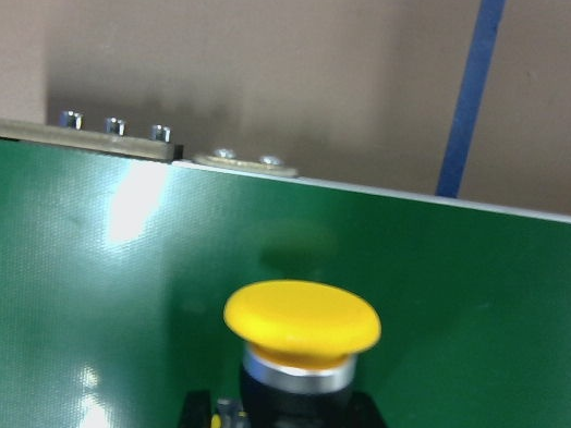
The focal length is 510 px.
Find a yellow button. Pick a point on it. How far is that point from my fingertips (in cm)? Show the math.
Where the fingertips would meet: at (285, 420), depth ≈ 16.0 cm
Yellow button: at (300, 323), depth ≈ 12.7 cm
Ahead = object depth - fingertip depth = 12.7 - 16.0 = -3.3 cm
Right of the fingertips ≈ 0.1 cm
Down from the fingertips ≈ -3.6 cm
Straight-line distance = √(ahead² + right² + down²) = √((-3.3)² + 0.1² + (-3.6)²) = 4.9 cm
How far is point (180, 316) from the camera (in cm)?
16.8
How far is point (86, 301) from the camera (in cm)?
16.7
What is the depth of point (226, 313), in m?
0.14
